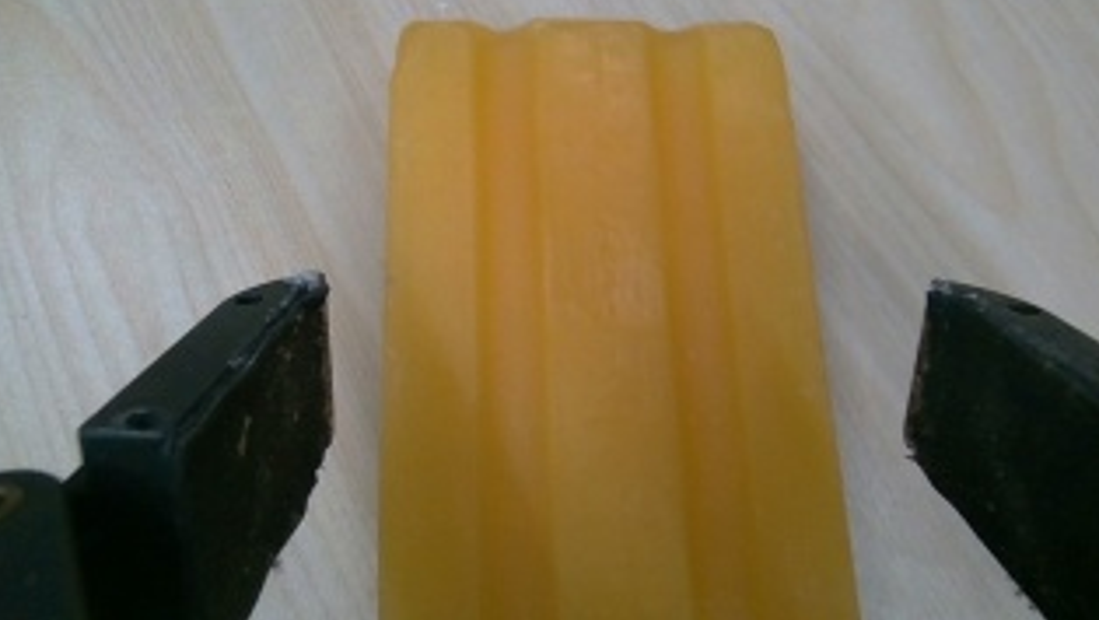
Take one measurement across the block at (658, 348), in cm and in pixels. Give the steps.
Physical size ≈ 7.0 cm
Opposite edges: (386, 348), (820, 348)
Size in pixels = 820 - 386 = 434 px
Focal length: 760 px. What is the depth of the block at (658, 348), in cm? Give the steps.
Distance = focal length × physical size / size in pixels = 760 × 7.0 / 434 = 12.3 cm
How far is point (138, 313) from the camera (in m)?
0.148
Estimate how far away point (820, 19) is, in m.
0.173
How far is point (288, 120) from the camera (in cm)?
16.0
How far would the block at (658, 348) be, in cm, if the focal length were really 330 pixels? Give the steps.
Distance = focal length × physical size / size in pixels = 330 × 7.0 / 434 = 5.3 cm
